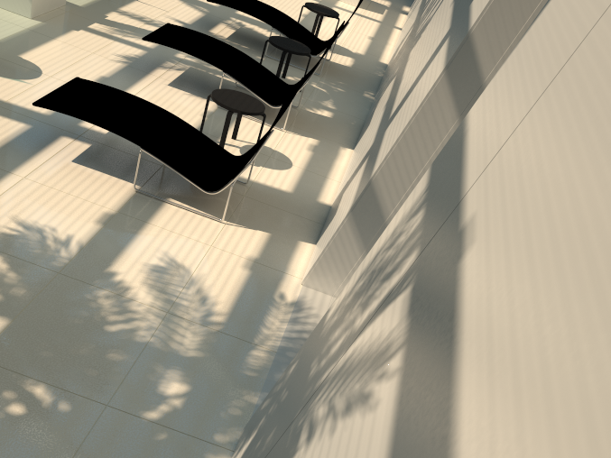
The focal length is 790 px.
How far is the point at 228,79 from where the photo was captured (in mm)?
10398

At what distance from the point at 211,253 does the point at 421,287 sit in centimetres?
402

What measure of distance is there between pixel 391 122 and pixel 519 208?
5005 millimetres

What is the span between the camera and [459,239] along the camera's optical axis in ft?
8.25

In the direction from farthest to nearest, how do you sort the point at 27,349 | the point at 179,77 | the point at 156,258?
the point at 179,77 → the point at 156,258 → the point at 27,349

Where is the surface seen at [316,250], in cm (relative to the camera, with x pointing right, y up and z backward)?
(9, -19, -685)

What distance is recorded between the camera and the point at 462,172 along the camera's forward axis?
10.1ft

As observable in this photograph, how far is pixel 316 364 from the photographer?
360 centimetres

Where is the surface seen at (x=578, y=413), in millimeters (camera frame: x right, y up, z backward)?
(424, -283, -1197)

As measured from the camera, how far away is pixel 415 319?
2.43 metres

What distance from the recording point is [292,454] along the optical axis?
2933 mm

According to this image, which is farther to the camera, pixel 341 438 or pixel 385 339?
pixel 385 339

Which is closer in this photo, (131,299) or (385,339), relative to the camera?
(385,339)

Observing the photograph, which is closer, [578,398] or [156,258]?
[578,398]

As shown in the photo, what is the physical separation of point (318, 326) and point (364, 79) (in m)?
8.54

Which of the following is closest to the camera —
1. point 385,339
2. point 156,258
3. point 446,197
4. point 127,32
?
point 385,339

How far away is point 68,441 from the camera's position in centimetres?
418

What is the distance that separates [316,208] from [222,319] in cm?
242

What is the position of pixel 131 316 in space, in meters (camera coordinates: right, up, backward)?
(-1.20, -0.60, -5.38)

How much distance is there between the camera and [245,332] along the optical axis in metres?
5.63

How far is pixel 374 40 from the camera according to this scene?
48.1ft

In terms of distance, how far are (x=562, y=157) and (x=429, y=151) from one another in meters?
3.83

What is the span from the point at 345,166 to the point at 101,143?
2.74 m
